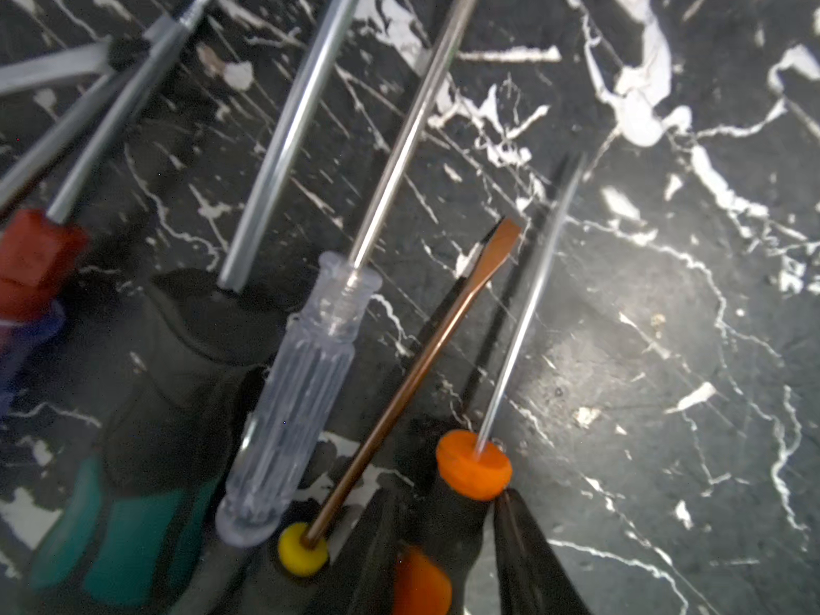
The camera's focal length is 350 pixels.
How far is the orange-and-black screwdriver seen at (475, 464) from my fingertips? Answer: 0.7 in
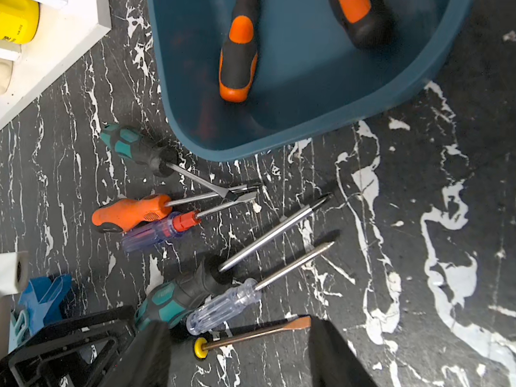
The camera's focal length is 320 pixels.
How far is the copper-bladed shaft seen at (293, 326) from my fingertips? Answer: 5.5 in
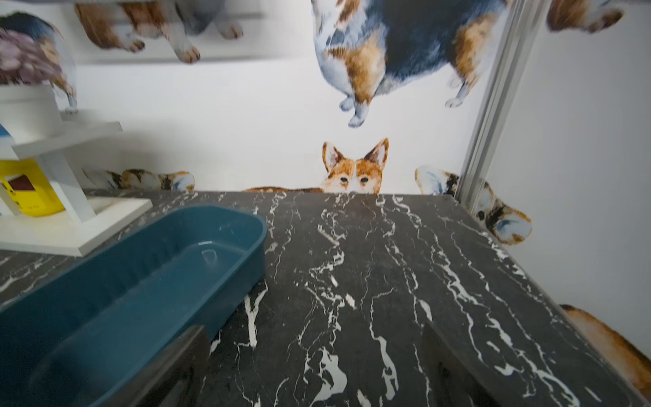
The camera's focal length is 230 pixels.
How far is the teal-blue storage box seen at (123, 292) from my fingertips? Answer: 12.2 in
